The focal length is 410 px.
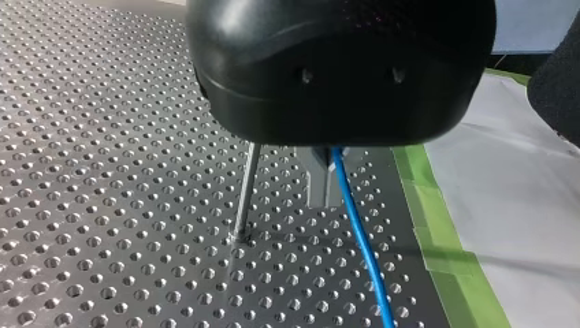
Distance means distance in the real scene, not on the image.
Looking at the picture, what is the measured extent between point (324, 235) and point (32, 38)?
41.3 centimetres

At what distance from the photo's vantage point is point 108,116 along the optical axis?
40.2cm

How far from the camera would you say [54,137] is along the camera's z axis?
0.362m

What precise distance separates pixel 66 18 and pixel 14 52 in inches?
4.23

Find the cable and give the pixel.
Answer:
[359,235]

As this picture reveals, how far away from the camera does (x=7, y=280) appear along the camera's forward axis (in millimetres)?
256

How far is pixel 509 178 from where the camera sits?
486mm

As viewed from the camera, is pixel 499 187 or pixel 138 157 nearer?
pixel 138 157

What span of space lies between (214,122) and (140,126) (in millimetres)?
73

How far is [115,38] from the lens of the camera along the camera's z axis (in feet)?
1.717

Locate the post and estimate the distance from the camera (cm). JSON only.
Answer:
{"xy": [245, 198], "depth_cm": 29.5}

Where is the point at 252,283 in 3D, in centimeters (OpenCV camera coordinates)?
(-3.0, 7.5, 29.1)

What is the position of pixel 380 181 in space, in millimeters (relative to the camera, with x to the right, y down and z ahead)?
(86, 4, 414)

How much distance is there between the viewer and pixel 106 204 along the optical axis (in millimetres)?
322

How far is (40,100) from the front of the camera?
1.303 feet

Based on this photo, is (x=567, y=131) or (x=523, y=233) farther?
(x=567, y=131)

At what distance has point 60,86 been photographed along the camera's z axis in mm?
421

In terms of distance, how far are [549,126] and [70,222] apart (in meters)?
0.677

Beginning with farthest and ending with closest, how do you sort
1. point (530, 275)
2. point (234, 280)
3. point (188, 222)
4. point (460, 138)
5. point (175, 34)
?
1. point (175, 34)
2. point (460, 138)
3. point (530, 275)
4. point (188, 222)
5. point (234, 280)
